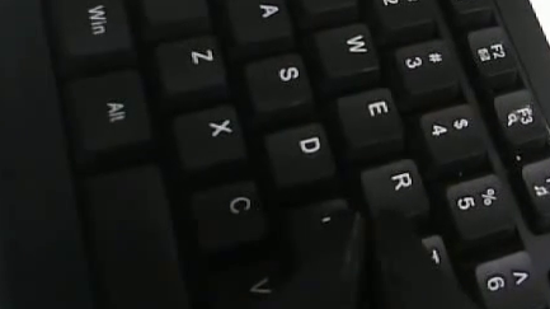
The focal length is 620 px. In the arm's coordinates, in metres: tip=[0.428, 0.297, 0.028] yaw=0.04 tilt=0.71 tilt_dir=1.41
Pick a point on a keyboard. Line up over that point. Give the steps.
Keyboard: pixel (120, 37)
Going straight down, the gripper lands at: (349, 294)
Error right in the image ~ -0.057 m
Error up in the image ~ 0.057 m
Image right, in the arm's axes = (cos(yaw), sin(yaw)) = (cos(0.04), sin(0.04)) = (0.999, 0.040)
Image up, in the arm's axes = (-sin(yaw), cos(yaw)) = (-0.040, 0.999)
Move = error right * image right + error up * image up = -0.057 * (0.999, 0.040) + 0.057 * (-0.040, 0.999) = (-0.059, 0.055) m
Target = tip + move = (0.428, 0.297) + (-0.059, 0.055) = (0.369, 0.352) m
Length of the move = sqrt((-0.059)**2 + 0.055**2) = 0.081 m
Lined up to begin with (within 0.02 m)? 0.081 >= 0.02, so no
